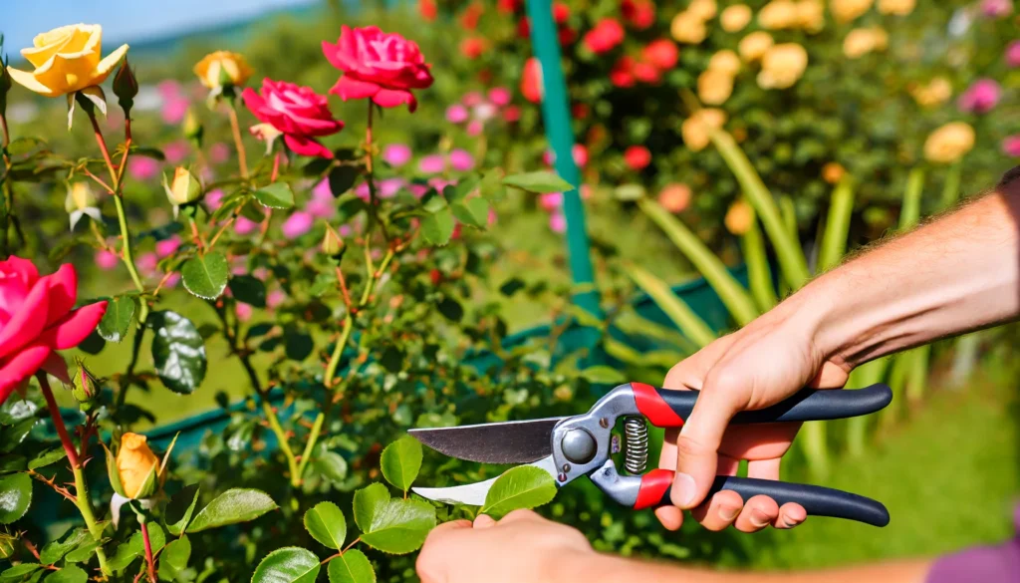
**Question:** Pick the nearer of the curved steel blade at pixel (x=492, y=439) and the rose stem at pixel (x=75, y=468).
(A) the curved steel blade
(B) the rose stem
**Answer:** (B) the rose stem

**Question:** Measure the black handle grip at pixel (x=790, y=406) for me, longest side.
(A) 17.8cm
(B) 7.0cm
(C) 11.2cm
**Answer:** (C) 11.2cm

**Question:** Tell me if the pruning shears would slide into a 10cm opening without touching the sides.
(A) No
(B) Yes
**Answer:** (B) Yes

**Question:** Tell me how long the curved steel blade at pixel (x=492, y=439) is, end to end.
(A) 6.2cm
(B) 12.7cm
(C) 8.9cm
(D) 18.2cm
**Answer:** (A) 6.2cm

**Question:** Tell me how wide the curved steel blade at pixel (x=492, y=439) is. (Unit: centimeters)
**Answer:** 1.7cm

